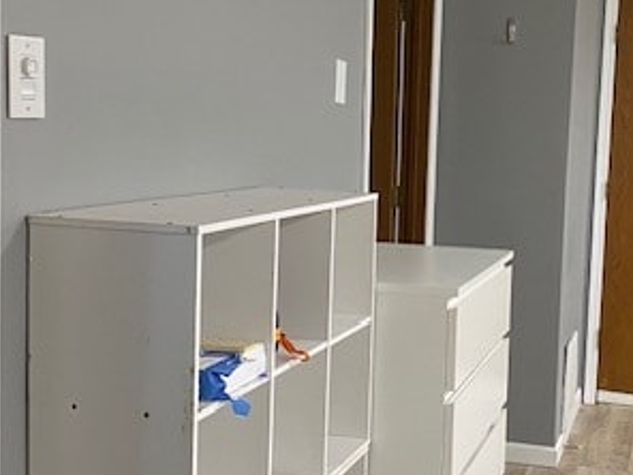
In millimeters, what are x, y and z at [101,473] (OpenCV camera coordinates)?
(-330, 366, 1619)

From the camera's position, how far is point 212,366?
5.44ft

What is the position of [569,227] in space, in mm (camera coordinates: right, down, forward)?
(1049, -40, 4127)

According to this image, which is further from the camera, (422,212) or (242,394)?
(422,212)

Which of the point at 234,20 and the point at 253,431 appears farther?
the point at 234,20

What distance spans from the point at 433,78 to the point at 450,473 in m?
1.95

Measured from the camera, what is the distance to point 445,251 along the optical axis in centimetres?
299

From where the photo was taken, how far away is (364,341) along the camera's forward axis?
2.33m

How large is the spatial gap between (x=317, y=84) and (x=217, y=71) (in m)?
0.62

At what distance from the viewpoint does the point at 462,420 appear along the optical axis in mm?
2493

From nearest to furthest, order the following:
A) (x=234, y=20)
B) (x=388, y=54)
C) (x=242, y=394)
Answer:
(x=242, y=394) < (x=234, y=20) < (x=388, y=54)

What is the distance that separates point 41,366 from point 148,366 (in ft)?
0.64

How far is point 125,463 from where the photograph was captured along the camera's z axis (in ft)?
5.22

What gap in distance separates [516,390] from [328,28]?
1.90 metres

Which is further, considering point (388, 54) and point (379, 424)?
point (388, 54)

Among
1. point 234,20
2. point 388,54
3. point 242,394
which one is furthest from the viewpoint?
point 388,54

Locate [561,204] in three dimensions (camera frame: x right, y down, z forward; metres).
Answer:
(0.97, -0.13, 3.93)

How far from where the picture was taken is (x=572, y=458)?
4.11 m

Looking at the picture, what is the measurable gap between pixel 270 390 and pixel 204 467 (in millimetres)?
207

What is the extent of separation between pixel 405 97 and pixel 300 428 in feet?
6.87

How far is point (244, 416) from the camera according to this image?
179 centimetres

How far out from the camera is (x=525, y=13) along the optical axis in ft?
12.8

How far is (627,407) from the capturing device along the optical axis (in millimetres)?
4851
